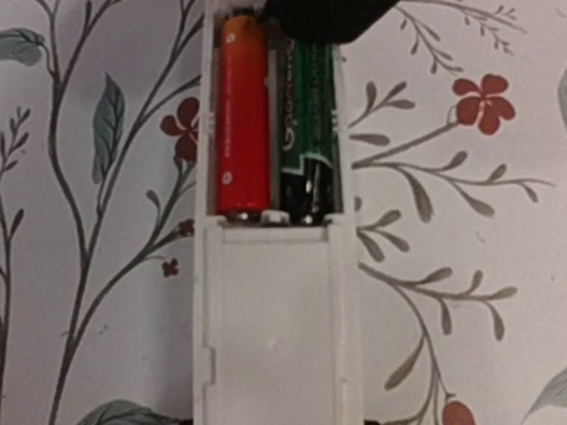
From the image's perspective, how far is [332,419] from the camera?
7.8cm

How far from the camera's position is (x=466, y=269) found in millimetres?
109

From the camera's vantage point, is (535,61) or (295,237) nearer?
(295,237)

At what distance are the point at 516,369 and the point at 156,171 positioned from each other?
0.312 feet

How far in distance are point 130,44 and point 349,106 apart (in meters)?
0.060

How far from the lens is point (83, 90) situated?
4.74 inches

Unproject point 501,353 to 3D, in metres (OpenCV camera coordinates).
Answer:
(0.049, 0.032, 0.104)

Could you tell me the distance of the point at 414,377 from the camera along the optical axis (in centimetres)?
10.3

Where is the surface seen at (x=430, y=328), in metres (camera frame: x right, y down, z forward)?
(0.032, 0.026, 0.105)

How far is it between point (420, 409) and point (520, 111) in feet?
0.257

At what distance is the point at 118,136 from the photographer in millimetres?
117

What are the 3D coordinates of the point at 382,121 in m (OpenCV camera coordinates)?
(0.024, -0.022, 0.118)

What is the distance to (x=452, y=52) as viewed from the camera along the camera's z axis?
124 mm

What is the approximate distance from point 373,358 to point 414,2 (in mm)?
94

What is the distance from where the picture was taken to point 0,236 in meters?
0.110

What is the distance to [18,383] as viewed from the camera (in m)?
0.101

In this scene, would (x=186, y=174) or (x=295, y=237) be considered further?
(x=186, y=174)

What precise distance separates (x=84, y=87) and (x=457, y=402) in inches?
4.65

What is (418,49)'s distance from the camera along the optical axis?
12.4 cm

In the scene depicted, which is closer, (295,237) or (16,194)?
(295,237)

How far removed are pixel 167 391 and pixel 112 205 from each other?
44 millimetres
